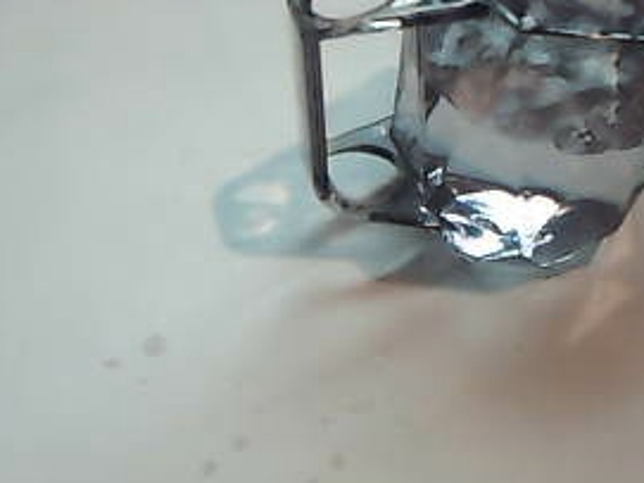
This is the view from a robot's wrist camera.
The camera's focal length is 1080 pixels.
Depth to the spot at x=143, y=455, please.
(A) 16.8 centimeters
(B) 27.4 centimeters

B

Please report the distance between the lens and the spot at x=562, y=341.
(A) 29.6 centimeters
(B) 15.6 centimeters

A

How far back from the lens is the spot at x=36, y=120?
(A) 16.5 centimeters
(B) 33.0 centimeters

B

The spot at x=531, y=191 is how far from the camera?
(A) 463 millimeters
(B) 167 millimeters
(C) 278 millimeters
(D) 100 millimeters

C

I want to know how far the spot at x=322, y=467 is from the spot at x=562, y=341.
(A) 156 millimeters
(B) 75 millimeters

B

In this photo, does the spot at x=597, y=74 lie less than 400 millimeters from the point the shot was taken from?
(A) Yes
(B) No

A

